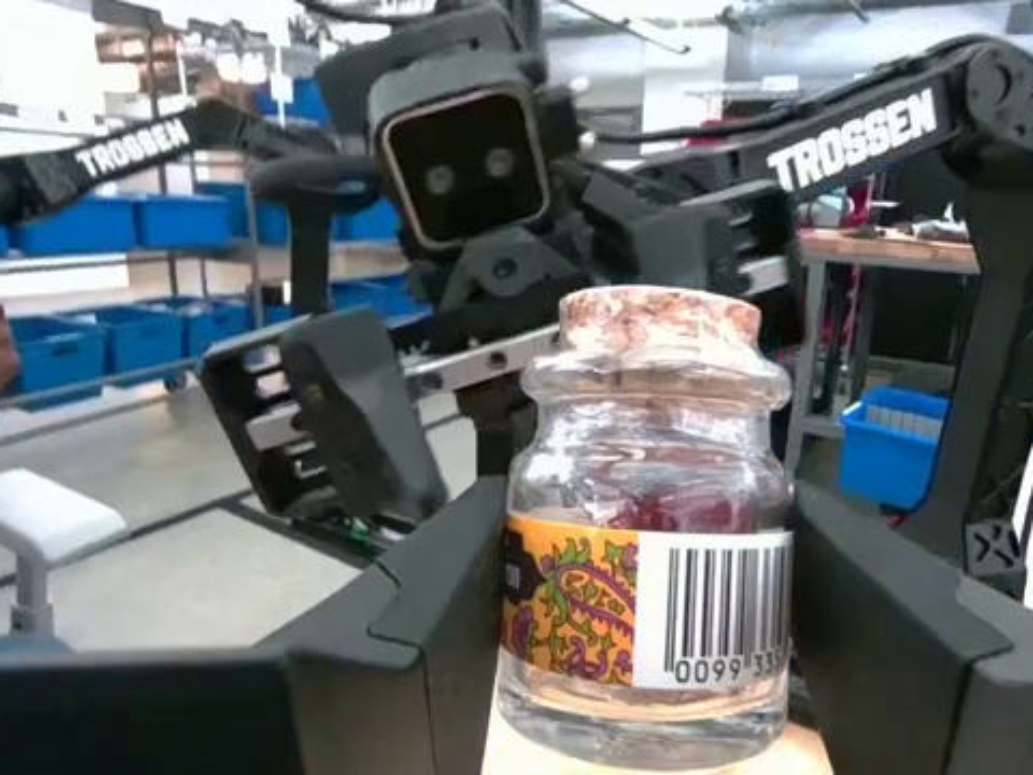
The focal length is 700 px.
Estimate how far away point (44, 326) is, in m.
2.888
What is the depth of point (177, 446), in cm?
304.6
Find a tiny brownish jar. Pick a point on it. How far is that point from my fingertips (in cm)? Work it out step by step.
Where the fingertips would meet: at (647, 511), depth ≈ 10.9 cm
Tiny brownish jar: at (646, 644), depth ≈ 8.2 cm
Ahead = object depth − fingertip depth = 8.2 − 10.9 = -2.7 cm
Right of the fingertips ≈ -0.3 cm
Down from the fingertips ≈ 1.1 cm
Distance = √(ahead² + right² + down²) = √((-2.7)² + (-0.3)² + 1.1²) = 2.9 cm
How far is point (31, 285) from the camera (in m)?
3.208
